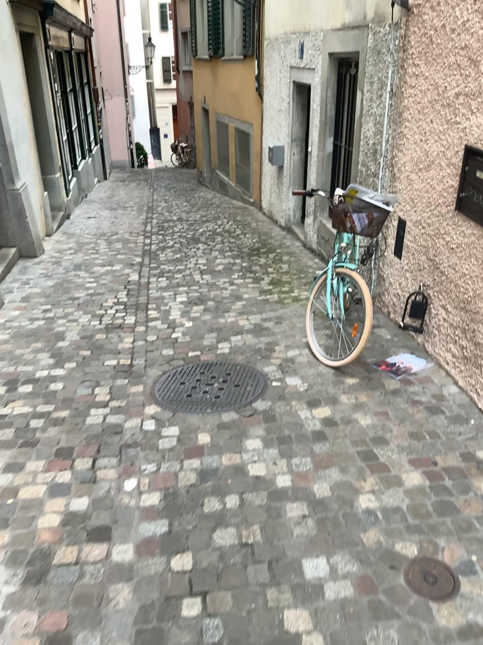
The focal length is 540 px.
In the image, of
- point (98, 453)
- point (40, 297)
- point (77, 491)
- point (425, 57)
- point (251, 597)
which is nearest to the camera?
point (251, 597)

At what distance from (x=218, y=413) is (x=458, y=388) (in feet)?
4.54

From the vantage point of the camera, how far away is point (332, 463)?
98.3 inches

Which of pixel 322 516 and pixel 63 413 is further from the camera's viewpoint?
pixel 63 413

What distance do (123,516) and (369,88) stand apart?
369 centimetres

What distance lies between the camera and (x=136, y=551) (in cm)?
206

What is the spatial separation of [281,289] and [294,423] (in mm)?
2171

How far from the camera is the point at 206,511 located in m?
2.25

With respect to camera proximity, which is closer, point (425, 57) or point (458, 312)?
point (458, 312)

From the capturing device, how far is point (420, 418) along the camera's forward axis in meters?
2.81

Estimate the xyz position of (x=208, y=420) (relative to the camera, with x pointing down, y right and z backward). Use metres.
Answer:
(0.57, -0.17, -2.94)

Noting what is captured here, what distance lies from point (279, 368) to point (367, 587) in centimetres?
177

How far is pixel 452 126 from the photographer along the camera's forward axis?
303cm

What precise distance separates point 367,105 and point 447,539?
11.3 ft

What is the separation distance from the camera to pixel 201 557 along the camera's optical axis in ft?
6.61

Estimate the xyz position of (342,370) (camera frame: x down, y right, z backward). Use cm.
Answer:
(35, 64, -339)

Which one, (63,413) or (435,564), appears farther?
(63,413)

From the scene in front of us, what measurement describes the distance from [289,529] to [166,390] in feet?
4.61

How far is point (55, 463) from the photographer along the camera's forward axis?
256cm

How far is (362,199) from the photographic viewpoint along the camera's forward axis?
332cm

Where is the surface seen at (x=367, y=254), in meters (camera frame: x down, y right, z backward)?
(-0.53, 1.10, -4.66)

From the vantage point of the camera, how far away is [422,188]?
137 inches

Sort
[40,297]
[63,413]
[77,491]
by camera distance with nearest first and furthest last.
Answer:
[77,491]
[63,413]
[40,297]
